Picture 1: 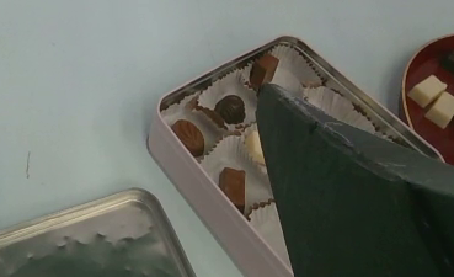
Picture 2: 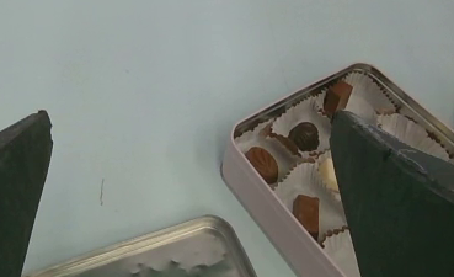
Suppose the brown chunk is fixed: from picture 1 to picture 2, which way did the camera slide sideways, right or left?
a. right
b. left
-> b
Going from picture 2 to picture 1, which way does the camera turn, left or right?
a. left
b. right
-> b
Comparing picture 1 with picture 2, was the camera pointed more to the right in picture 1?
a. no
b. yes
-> b
